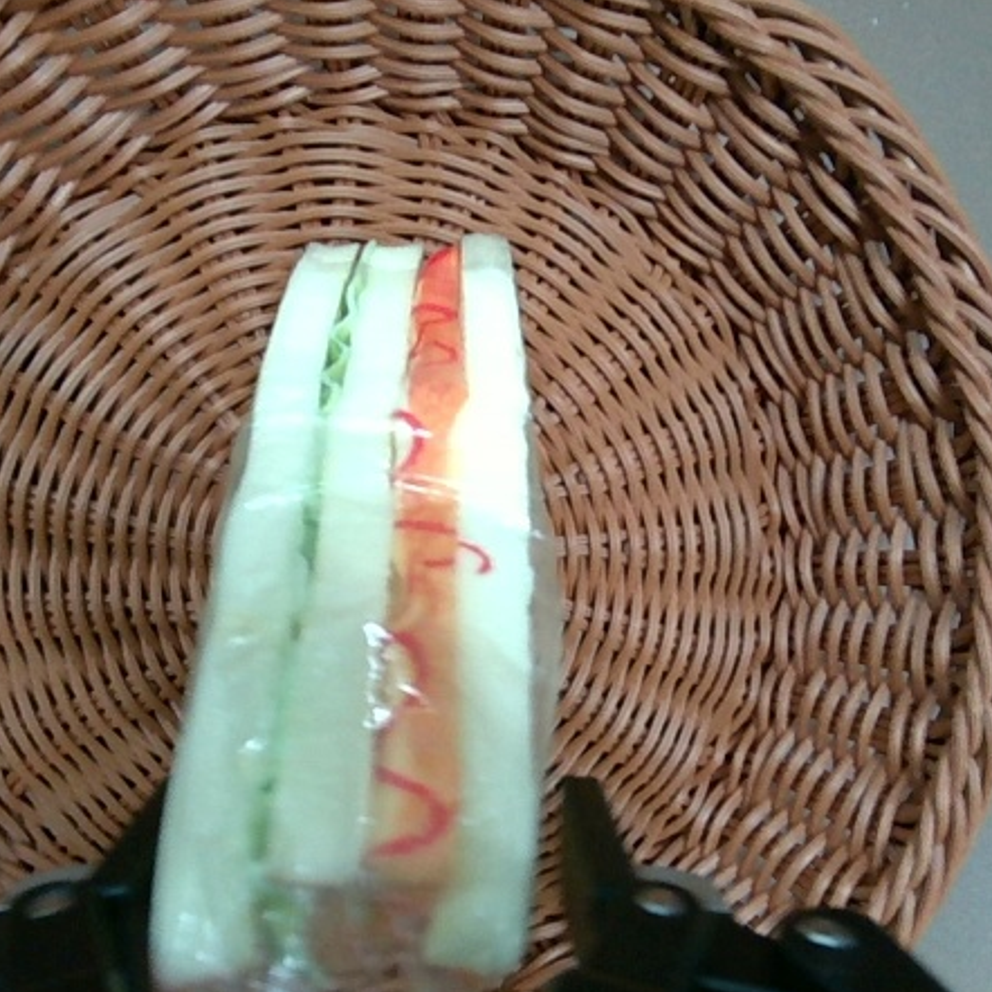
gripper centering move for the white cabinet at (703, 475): not in view
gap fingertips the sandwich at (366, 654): 49 mm
